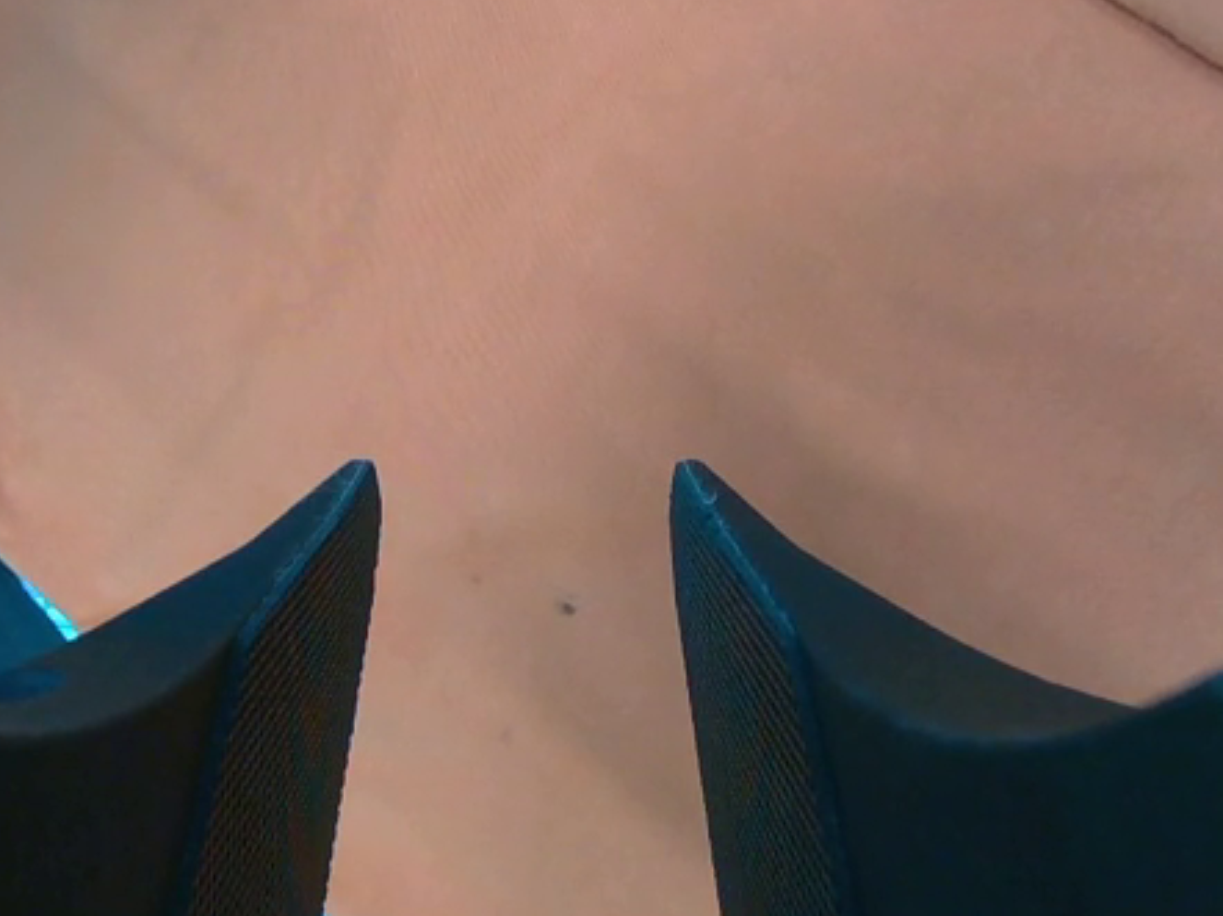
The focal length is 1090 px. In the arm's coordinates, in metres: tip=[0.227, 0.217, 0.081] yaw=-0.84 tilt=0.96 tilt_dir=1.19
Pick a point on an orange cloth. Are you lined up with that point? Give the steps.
Orange cloth: at (344, 62)
Spot straight below the gripper: (716, 430)
Offset right in the picture ≈ -0.089 m
Offset up in the picture ≈ 0.079 m
Picture right, in the arm's axes = (cos(yaw), sin(yaw)) = (cos(-0.84), sin(-0.84)) = (0.667, -0.745)
Picture up, in the arm's axes = (-sin(yaw), cos(yaw)) = (0.745, 0.667)
Move = offset right × picture right + offset up × picture up = -0.089 × (0.667, -0.745) + 0.079 × (0.745, 0.667) = (-0.001, 0.119) m
Goal = tip + move = (0.227, 0.217) + (-0.001, 0.119) = (0.226, 0.336) m
Distance to move = √((-0.001)² + 0.119²) = 0.119 m
Lined up (within 0.02 m)? 0.119 ≥ 0.02, so no
